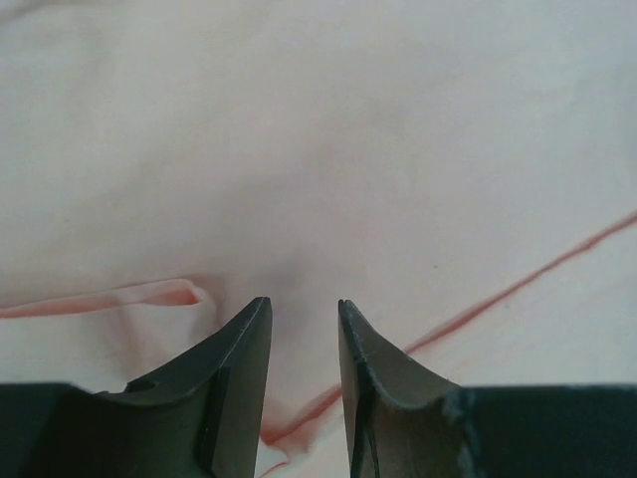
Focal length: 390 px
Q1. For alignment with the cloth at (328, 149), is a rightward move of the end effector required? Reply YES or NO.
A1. YES

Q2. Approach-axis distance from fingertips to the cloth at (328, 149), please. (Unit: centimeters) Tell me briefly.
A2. About 6.4 cm, forward only.

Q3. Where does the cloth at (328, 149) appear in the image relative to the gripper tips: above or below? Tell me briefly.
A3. The cloth at (328, 149) appears above the gripper tips in the image.

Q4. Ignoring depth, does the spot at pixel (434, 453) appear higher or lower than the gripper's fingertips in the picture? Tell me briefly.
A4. The spot at pixel (434, 453) is lower in the picture.

